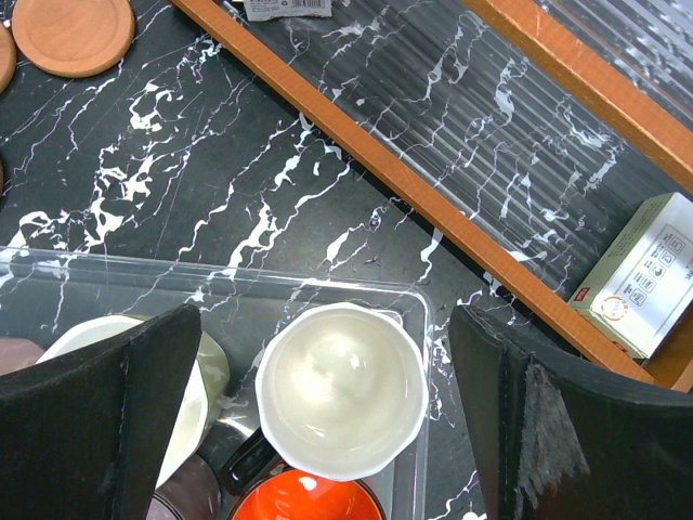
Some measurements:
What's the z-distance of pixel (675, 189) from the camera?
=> 0.355 m
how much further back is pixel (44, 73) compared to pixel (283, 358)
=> 0.121 m
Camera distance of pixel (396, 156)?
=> 0.342 m
